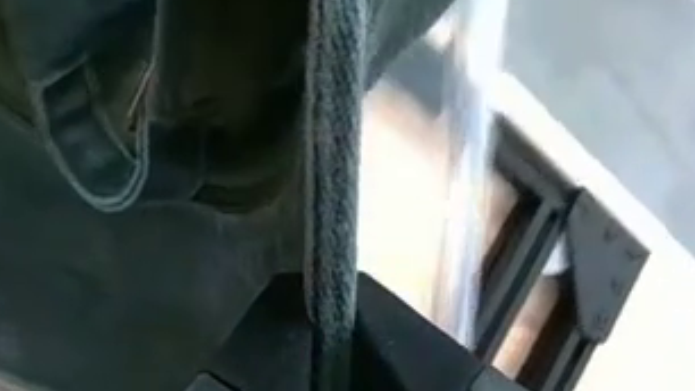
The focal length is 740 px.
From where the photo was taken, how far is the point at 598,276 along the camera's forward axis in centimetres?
39.7

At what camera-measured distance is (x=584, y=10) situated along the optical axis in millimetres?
1517

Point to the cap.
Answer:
(112, 80)

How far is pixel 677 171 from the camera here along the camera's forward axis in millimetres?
1656

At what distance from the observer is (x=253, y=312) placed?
88mm

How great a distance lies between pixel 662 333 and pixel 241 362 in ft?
1.41

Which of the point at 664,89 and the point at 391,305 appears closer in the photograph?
the point at 391,305

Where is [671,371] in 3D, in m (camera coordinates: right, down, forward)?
(0.188, 0.103, 0.456)

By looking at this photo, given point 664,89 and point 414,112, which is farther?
point 664,89

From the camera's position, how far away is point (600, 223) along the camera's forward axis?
0.40m

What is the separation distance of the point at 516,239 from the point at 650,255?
82 mm

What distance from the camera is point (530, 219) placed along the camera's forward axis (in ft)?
1.26

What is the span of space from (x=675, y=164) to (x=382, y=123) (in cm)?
145.8

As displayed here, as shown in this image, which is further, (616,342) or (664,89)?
(664,89)

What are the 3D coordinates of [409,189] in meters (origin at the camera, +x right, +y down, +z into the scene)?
(0.029, -0.003, 0.369)

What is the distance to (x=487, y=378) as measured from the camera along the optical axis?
74 millimetres

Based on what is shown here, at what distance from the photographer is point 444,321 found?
14.59 inches

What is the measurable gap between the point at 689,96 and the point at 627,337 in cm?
139.0
